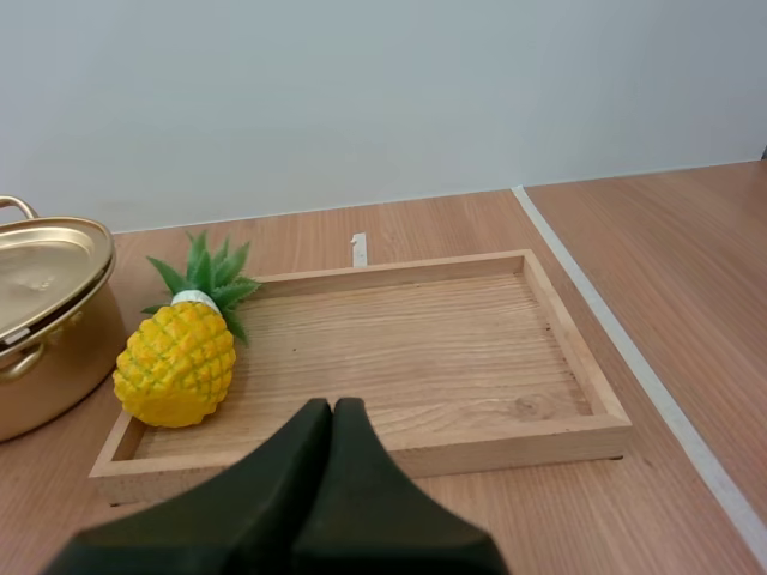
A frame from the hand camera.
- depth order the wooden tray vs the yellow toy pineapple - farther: The wooden tray
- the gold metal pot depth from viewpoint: 0.260 metres
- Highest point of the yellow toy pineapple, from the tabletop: 0.068 metres
